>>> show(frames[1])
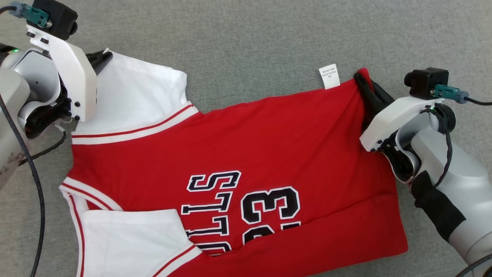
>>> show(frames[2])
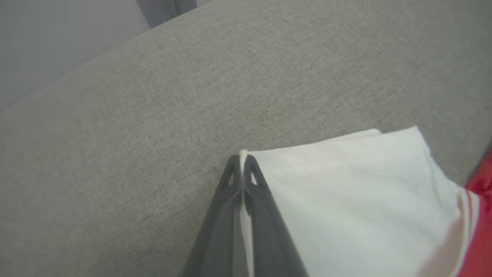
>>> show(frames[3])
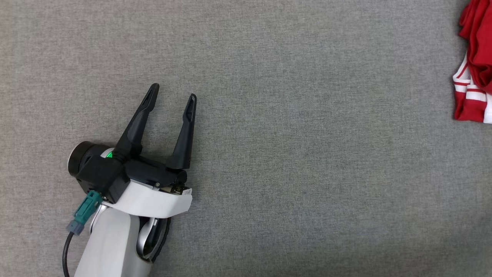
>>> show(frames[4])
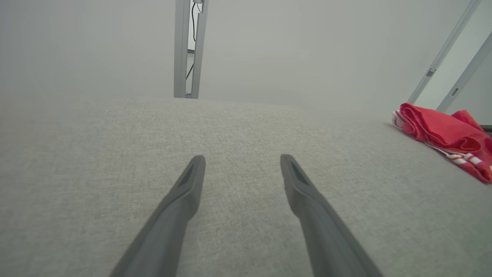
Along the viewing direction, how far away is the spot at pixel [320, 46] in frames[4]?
575 mm

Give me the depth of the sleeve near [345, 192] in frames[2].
113 mm

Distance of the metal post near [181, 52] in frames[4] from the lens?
467 mm

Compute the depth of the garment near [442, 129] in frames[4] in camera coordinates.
282 mm

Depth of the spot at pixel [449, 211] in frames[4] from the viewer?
154 mm

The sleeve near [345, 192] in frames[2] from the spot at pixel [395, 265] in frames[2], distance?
46 mm

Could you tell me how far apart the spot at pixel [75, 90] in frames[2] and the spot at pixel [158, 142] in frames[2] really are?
74 mm

